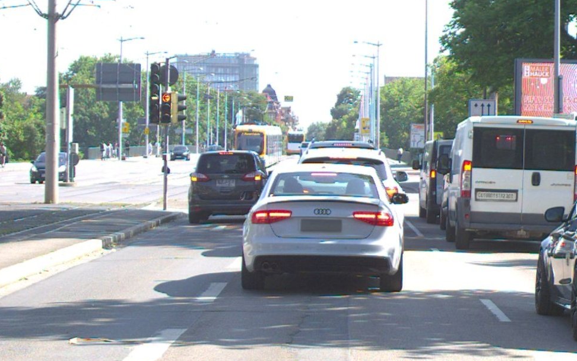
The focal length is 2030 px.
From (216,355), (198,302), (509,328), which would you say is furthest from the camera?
(198,302)

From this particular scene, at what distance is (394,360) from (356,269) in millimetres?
6766

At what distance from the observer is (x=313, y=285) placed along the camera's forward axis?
23.4 meters

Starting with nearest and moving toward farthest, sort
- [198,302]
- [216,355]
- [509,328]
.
[216,355]
[509,328]
[198,302]

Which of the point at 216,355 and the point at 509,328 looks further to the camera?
the point at 509,328

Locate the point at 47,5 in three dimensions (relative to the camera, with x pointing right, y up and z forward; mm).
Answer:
(-6810, 4923, 57793)

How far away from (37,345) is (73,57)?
139 ft

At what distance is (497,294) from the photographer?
74.5ft

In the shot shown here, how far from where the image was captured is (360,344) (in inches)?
645

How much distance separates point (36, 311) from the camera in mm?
20227

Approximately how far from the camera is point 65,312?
1995 centimetres

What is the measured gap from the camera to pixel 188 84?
55.3 meters

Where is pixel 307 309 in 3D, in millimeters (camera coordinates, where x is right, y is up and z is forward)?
(186, -1268, 20142)

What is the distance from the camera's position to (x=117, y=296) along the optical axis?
2177 centimetres

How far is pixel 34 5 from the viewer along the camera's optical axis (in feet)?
190

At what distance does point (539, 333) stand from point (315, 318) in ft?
7.57

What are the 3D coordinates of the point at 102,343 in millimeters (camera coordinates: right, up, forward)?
(-1487, -1297, 16390)

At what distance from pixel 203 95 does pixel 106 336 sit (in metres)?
38.6

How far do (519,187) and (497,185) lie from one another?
1.20ft

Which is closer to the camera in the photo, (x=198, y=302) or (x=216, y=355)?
(x=216, y=355)

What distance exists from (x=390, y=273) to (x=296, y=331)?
4.29m

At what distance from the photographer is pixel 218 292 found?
883 inches
